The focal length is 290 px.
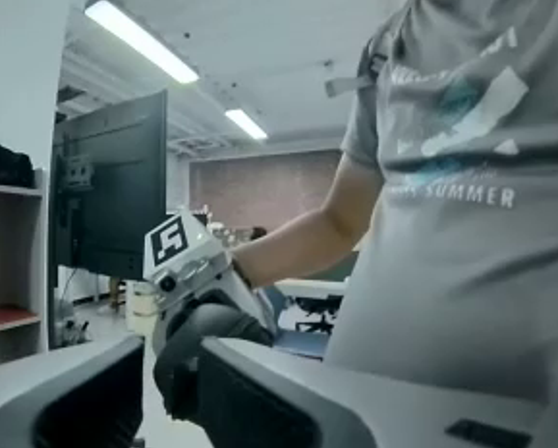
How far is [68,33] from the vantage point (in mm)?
1640

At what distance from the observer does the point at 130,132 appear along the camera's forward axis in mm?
970

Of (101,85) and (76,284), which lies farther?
(76,284)

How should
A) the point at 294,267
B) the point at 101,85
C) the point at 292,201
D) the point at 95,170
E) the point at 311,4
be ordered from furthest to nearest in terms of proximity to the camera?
the point at 292,201 → the point at 101,85 → the point at 311,4 → the point at 95,170 → the point at 294,267

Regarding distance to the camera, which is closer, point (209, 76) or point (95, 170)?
point (95, 170)

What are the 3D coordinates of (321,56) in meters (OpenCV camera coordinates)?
(0.517, -1.671, 2.818)

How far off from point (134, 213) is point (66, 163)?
1.366ft

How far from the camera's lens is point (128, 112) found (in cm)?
97.7

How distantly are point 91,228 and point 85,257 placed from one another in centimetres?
13.4

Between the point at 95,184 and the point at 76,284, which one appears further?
the point at 76,284

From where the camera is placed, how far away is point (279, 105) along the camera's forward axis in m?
3.838

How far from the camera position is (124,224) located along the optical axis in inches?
38.79

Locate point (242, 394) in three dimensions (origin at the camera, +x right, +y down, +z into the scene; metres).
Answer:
(-0.009, 0.055, 0.088)

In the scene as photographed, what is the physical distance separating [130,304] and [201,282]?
117.53 inches

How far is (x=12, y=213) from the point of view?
49.2cm

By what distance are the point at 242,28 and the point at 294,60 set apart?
0.771 m

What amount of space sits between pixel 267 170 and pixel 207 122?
1.272 metres

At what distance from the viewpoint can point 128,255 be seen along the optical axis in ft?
3.235

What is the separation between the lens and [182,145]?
431.3 centimetres

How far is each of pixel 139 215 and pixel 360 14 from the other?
8.123 ft

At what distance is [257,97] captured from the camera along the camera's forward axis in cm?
356.0

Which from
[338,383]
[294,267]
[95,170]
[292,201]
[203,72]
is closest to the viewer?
[338,383]

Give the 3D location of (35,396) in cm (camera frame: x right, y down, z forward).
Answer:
(-5.8, 4.8, 5.2)
